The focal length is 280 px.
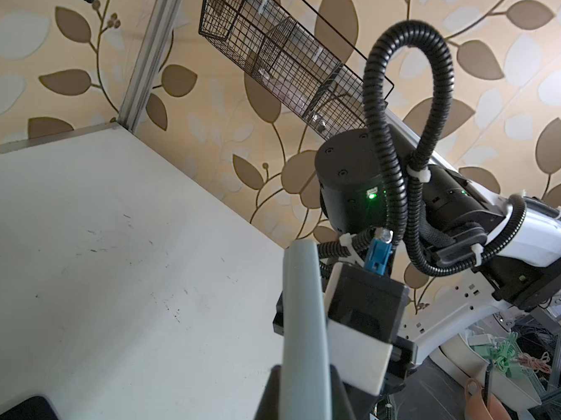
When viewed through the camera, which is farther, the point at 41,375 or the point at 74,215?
the point at 74,215

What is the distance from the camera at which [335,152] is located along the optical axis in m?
0.211

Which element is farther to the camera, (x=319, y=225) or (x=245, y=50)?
(x=319, y=225)

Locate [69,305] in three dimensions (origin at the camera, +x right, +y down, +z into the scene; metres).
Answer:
(-0.282, 0.122, 0.399)

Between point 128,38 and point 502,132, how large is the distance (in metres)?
0.841

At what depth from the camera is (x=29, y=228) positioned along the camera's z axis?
1.461 ft

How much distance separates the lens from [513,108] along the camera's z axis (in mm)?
567

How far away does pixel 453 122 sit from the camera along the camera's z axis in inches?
23.88

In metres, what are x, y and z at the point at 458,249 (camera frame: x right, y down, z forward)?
(0.150, 0.031, 0.220)

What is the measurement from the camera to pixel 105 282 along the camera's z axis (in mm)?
445

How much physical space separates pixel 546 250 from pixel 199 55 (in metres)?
0.760

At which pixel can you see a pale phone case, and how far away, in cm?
(304, 319), 6.7 cm

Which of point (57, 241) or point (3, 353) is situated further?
point (57, 241)

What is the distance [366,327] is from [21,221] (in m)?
0.535

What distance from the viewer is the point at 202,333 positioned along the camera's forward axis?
1.542 feet

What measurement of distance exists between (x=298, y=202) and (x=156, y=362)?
494 mm

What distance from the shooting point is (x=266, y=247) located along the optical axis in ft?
2.387

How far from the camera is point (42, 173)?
20.63 inches
